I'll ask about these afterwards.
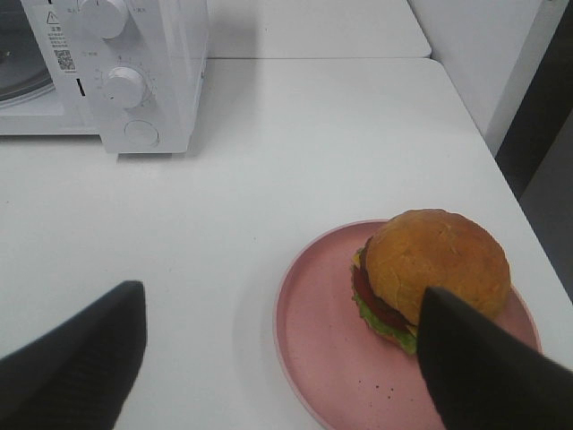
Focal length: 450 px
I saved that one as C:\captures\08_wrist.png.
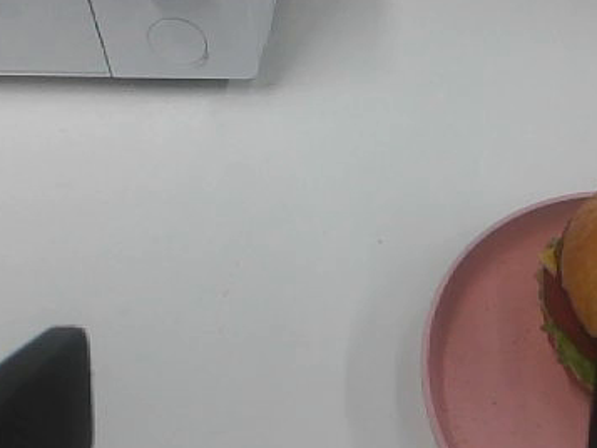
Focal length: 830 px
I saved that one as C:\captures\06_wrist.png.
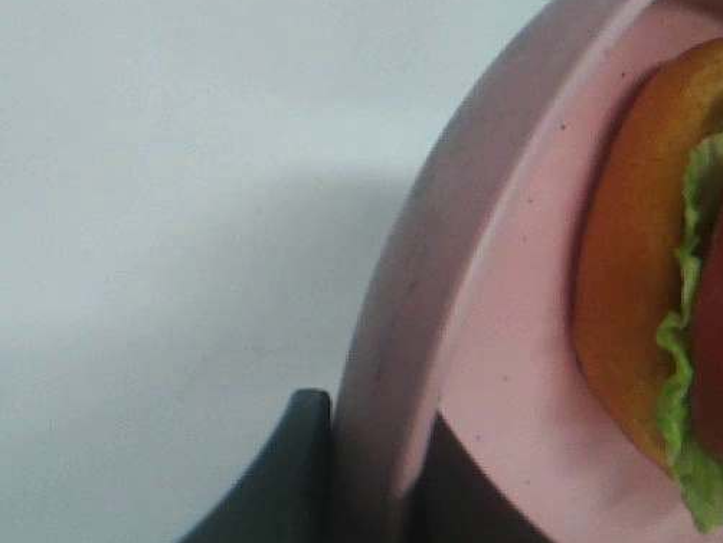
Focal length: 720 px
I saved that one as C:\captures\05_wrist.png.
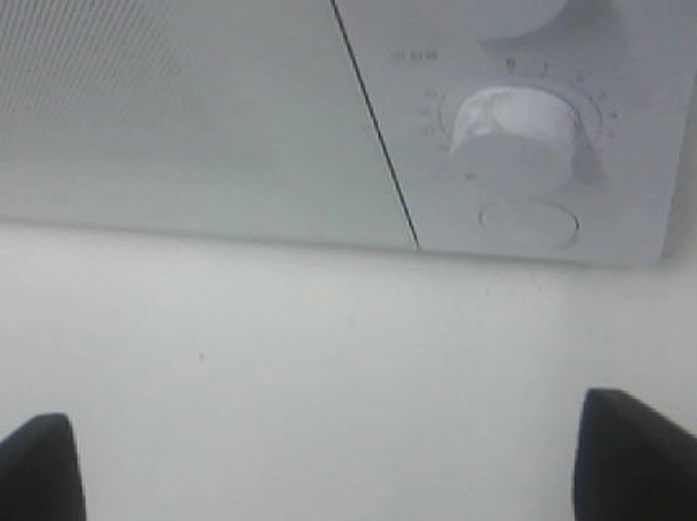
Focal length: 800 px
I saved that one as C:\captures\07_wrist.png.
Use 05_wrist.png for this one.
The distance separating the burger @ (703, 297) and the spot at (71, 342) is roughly 20.1cm.
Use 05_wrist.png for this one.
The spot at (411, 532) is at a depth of 8.6cm.
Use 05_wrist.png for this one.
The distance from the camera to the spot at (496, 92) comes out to 9.4cm.
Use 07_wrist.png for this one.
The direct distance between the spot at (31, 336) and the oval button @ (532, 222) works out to 24.8cm.
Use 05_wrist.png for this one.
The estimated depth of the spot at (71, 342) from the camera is 24.9cm.
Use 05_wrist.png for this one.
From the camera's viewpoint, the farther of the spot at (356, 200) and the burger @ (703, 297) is the spot at (356, 200).
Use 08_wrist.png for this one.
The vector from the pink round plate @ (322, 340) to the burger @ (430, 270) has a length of 11.1cm.
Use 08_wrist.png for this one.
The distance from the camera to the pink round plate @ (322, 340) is 36.4cm.
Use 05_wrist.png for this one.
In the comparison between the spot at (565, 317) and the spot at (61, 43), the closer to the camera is the spot at (565, 317).
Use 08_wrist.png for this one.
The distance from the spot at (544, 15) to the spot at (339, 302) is 36.7cm.
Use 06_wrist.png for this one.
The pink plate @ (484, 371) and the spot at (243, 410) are 11.1cm apart.
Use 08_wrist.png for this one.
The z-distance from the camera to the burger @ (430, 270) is 30.6cm.
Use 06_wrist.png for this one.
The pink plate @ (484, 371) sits 38.5cm from the camera.
